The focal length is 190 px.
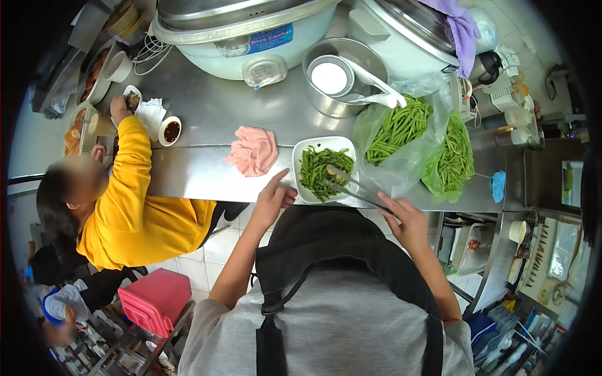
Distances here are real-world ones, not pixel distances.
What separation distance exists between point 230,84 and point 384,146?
454mm

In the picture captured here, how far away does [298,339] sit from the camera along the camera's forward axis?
15.2cm

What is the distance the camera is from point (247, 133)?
45.1 centimetres

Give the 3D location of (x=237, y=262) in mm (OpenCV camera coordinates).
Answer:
(-124, 125, 339)

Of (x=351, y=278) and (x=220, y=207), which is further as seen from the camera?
(x=220, y=207)

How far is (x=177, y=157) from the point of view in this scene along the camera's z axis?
468mm

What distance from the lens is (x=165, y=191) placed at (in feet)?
1.560

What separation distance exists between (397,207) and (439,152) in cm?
22.2

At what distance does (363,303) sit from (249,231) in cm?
25.8

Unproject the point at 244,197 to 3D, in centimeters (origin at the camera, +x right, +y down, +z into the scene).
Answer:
(-15.0, 0.2, 48.8)

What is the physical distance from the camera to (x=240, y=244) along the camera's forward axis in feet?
1.184

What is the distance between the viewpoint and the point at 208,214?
0.742 metres

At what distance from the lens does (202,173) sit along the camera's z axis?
471 millimetres

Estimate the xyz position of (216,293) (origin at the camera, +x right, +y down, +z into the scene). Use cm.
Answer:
(-17.4, 19.6, 32.6)

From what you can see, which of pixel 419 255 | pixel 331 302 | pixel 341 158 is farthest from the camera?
pixel 341 158

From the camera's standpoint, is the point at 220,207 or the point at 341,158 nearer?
the point at 341,158

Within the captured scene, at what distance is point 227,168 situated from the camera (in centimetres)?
47.2

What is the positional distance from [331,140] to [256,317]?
409 millimetres

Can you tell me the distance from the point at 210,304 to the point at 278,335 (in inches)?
7.16

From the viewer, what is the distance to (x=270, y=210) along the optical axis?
383 mm

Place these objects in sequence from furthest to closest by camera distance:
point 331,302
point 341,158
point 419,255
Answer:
point 341,158
point 419,255
point 331,302

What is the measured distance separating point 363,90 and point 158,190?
0.672m

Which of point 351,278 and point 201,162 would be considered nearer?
point 351,278
